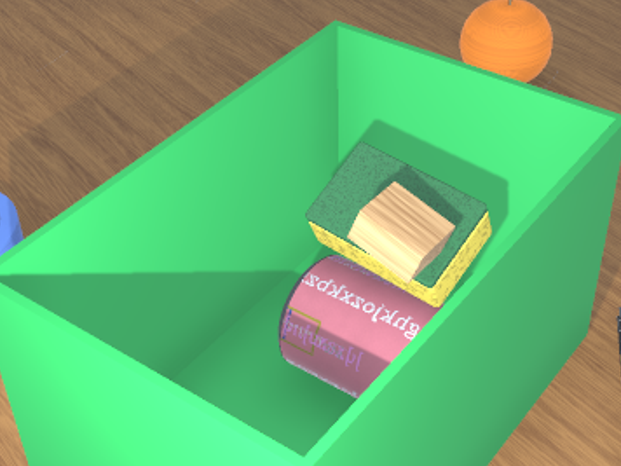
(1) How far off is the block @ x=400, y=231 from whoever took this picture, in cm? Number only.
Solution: 57.9
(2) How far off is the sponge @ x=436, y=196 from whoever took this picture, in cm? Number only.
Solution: 62.7
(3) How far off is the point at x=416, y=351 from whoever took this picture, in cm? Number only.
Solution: 47.2
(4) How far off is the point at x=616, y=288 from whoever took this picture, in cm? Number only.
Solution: 74.8
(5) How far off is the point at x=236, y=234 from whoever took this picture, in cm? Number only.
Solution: 68.8
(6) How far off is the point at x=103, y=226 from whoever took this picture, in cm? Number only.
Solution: 57.7
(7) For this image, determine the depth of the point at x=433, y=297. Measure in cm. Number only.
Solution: 61.8
